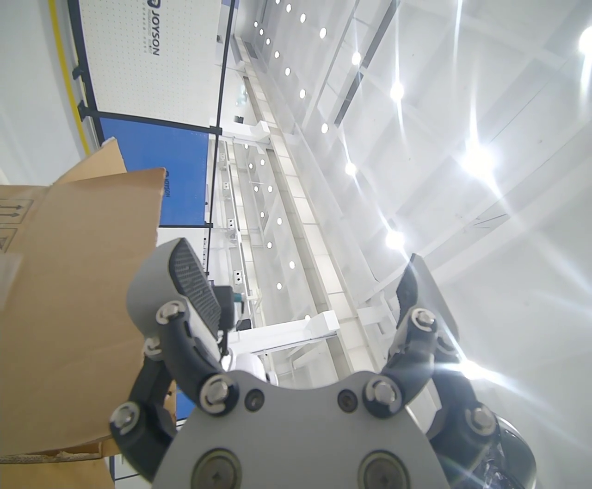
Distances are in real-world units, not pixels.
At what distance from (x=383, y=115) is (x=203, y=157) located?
4818 mm

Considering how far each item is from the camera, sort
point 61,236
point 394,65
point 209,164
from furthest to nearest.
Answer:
point 394,65, point 209,164, point 61,236

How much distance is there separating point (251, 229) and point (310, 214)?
2968 millimetres

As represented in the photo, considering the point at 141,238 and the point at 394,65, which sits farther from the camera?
the point at 394,65

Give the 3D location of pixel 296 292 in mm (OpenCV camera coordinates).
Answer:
(-192, 1643, 7495)

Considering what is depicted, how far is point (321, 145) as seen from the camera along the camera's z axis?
7347mm

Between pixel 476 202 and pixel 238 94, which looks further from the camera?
pixel 238 94

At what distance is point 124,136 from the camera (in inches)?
76.20

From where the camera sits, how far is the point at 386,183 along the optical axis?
5.48m

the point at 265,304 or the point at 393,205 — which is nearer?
the point at 393,205

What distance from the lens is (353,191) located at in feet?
21.20

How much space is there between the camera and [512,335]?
10.914 ft

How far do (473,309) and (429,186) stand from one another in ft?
8.29

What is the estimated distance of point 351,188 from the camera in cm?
651.3

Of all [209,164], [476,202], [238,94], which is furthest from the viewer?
[238,94]

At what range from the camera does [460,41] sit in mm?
3589

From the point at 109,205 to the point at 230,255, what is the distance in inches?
333.98

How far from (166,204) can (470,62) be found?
212.60 inches

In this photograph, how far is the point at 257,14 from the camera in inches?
355.68

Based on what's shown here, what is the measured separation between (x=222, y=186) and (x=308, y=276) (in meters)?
5.24

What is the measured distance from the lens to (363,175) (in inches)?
236.27

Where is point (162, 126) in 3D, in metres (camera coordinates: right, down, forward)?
(-1.293, -1.079, 1.965)

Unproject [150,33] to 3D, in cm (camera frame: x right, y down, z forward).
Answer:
(-110.6, -151.9, 145.4)
